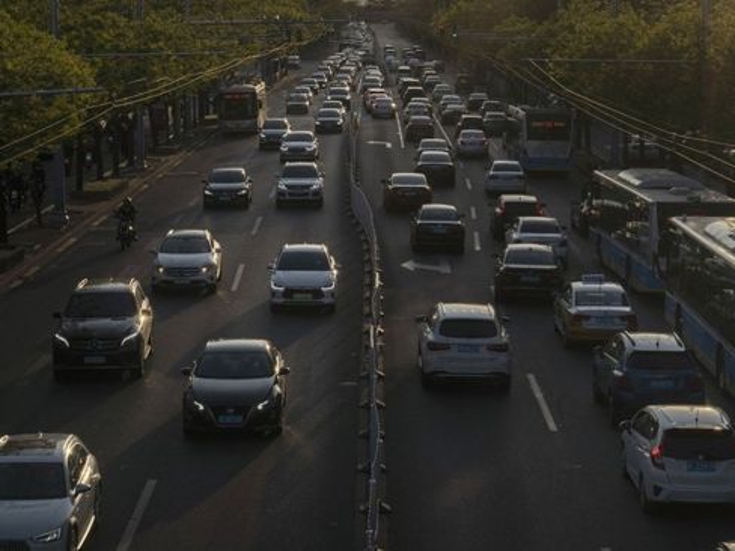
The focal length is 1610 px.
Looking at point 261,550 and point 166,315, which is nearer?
point 261,550

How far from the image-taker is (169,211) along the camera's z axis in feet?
202

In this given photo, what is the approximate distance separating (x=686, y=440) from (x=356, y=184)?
3741cm

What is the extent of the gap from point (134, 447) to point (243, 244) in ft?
84.1

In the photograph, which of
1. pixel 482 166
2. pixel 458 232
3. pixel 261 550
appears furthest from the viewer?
pixel 482 166

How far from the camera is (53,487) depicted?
21.5 m

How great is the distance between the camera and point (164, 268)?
43635mm

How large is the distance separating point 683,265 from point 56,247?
75.9 feet

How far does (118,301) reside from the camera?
34260mm

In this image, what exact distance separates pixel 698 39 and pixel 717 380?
29.8m

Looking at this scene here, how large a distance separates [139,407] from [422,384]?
591cm

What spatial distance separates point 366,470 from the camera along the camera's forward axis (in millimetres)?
24234

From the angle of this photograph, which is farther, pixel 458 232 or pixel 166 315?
pixel 458 232

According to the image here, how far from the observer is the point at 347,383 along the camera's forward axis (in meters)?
33.4

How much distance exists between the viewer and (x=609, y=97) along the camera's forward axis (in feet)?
231

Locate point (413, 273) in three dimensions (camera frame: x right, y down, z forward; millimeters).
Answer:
(1375, -68, 48091)

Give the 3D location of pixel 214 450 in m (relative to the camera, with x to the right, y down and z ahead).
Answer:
(-2.63, 3.02, 27.68)

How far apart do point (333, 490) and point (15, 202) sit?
38158 millimetres

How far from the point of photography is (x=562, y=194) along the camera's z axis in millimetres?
68734

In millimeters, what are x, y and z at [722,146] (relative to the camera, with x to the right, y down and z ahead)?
(12427, -4512, 56258)

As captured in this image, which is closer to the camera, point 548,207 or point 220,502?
point 220,502

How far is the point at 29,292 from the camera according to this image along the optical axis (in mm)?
44705

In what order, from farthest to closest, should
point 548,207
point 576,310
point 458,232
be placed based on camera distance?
point 548,207
point 458,232
point 576,310
